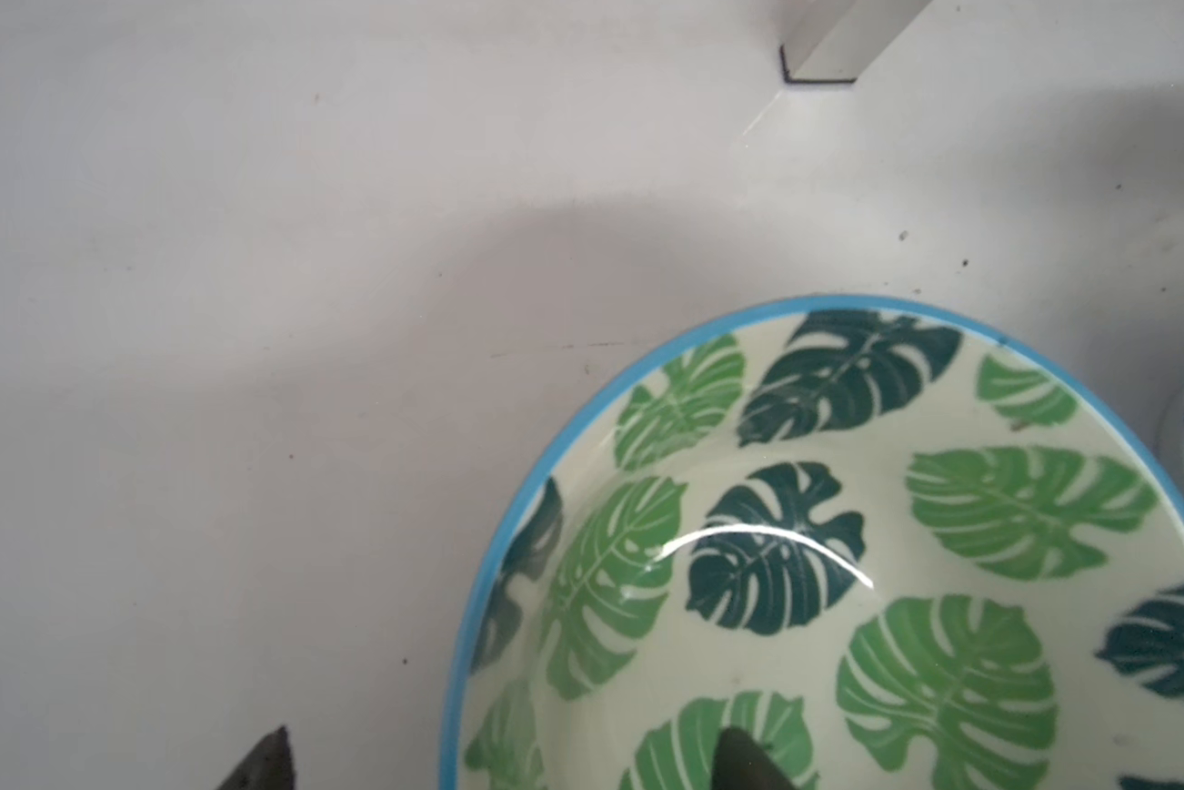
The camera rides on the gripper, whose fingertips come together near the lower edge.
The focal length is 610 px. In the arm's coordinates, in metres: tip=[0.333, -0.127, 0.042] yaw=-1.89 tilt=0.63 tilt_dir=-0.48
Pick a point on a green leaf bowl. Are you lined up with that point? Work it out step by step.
Green leaf bowl: at (966, 551)
Spot straight below the gripper: (501, 774)
Gap right in the image ≈ 0.091 m
Gap up in the image ≈ 0.030 m
Image right, in the arm's axes = (cos(yaw), sin(yaw)) = (cos(-1.89), sin(-1.89)) = (-0.314, -0.949)
Image up, in the arm's axes = (-sin(yaw), cos(yaw)) = (0.949, -0.314)
Move = gap right * image right + gap up * image up = 0.091 * (-0.314, -0.949) + 0.030 * (0.949, -0.314) = (0.000, -0.096) m
Target = tip + move = (0.333, -0.127) + (0.000, -0.096) = (0.333, -0.223) m
Distance to move = sqrt(0.000^2 + (-0.096)^2) = 0.096 m
Lined up (within 0.02 m)? 0.096 >= 0.02, so no
